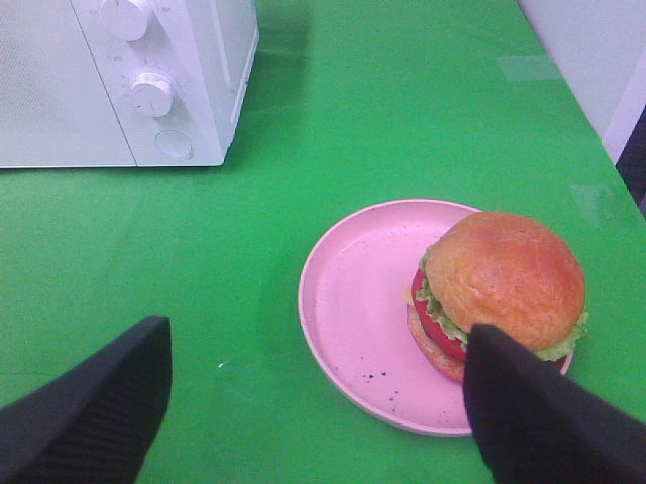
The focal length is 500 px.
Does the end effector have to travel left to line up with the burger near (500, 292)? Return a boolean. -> false
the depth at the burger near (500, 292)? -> roughly 308 millimetres
